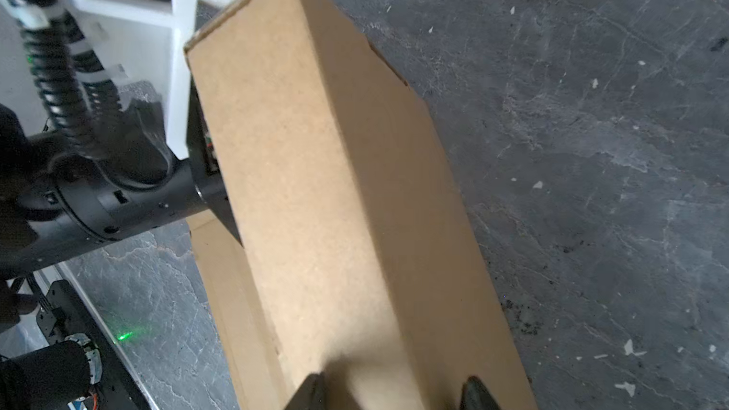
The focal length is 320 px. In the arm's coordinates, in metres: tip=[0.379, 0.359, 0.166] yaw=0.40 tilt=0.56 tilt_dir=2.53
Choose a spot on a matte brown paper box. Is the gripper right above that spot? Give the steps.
Matte brown paper box: pixel (371, 304)
Going straight down, the gripper lands at: (391, 390)
Error right in the picture ≈ -0.002 m
Error up in the picture ≈ 0.027 m
Picture right, in the arm's axes = (cos(yaw), sin(yaw)) = (cos(0.40), sin(0.40)) = (0.921, 0.389)
Picture up, in the arm's axes = (-sin(yaw), cos(yaw)) = (-0.389, 0.921)
Move = error right × picture right + error up × picture up = -0.002 × (0.921, 0.389) + 0.027 × (-0.389, 0.921) = (-0.012, 0.024) m
Target = tip + move = (0.379, 0.359) + (-0.012, 0.024) = (0.367, 0.383) m
Length of the move = √((-0.012)² + 0.024²) = 0.027 m
Lined up (within 0.02 m)? 0.027 ≥ 0.02, so no
